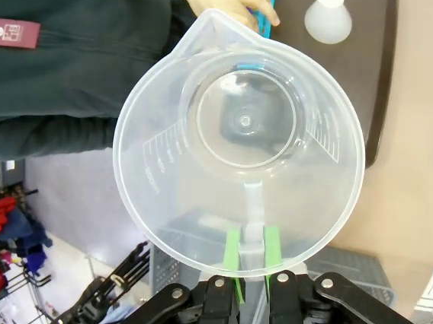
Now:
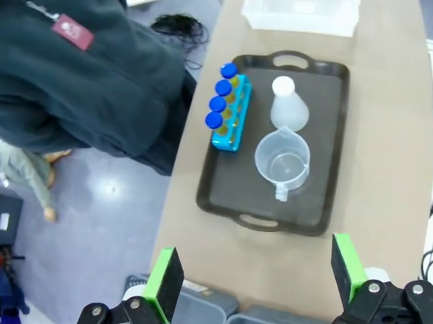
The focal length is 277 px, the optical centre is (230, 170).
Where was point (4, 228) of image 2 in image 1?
[12, 167]
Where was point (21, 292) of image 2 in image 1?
[41, 226]
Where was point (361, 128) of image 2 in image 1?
[410, 44]
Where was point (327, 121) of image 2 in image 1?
[371, 32]
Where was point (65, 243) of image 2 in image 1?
[74, 166]
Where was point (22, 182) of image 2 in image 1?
hidden
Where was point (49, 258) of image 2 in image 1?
[61, 185]
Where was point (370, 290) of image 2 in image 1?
on the gripper
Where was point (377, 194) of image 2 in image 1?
[426, 123]
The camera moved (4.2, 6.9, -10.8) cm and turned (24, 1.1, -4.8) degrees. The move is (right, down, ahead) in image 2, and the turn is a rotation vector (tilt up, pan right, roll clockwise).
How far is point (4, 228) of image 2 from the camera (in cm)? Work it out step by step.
Same point in image 1: (12, 167)
Lens distortion: too large to triangulate
Depth by eye ≈ 196.6 cm
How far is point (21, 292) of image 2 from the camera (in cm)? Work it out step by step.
Same point in image 1: (41, 226)
Lens distortion: too large to triangulate
Depth by eye ≈ 193.0 cm
